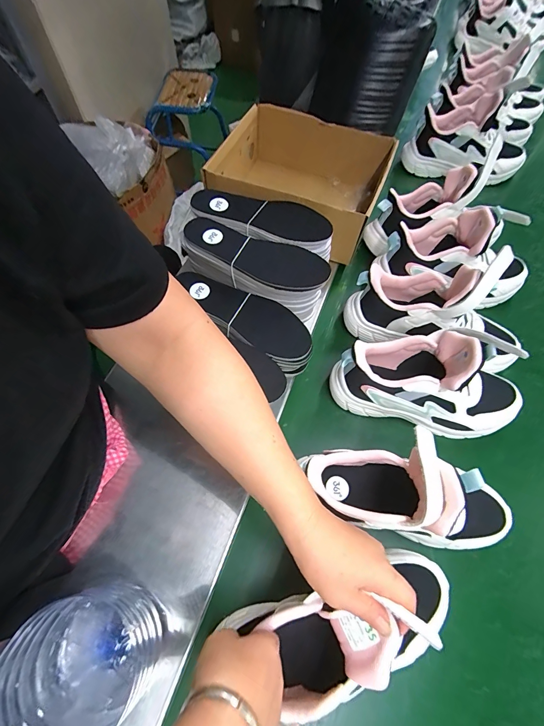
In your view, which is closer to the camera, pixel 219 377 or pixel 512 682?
pixel 219 377

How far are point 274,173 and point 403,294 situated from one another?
376mm

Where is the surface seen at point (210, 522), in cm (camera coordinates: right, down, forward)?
(-6.8, 17.7, 37.4)

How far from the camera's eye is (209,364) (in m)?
0.257

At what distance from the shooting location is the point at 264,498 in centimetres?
26.6

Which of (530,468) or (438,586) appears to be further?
(530,468)

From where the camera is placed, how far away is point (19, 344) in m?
0.171

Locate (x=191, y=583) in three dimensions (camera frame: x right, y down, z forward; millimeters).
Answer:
(-83, 228, 347)

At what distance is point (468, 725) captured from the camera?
32.9 cm

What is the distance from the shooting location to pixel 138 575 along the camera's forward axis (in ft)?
1.146

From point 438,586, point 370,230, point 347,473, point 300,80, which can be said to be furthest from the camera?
point 300,80

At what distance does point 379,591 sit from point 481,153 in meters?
0.756

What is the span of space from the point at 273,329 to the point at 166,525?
0.260 m

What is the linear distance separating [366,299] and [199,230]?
0.821ft

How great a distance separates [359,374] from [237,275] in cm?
20.7

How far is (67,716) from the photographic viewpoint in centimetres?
29.1

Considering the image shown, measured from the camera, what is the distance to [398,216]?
54.0 cm

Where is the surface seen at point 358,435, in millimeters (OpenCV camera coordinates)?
(119, 99, 460)

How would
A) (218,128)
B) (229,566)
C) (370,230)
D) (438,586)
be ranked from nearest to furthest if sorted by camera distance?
(438,586), (229,566), (370,230), (218,128)

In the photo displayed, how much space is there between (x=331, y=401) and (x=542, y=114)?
2.770ft

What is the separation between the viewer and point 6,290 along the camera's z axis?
6.09 inches

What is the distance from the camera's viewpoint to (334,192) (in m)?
0.638

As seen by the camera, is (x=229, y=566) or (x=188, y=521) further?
(x=229, y=566)
